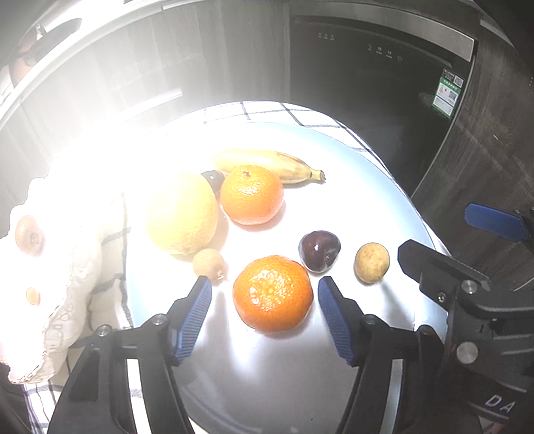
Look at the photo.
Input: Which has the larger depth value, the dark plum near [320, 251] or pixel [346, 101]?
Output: pixel [346, 101]
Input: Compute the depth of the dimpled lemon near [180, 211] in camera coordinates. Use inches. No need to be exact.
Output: 5
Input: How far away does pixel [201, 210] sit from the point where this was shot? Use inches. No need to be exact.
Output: 5
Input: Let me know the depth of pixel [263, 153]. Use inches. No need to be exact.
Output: 7
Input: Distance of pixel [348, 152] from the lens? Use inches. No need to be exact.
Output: 7
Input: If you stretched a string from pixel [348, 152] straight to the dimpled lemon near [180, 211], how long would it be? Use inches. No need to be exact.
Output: 6
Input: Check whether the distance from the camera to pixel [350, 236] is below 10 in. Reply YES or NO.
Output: YES
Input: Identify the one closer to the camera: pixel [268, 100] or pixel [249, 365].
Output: pixel [249, 365]
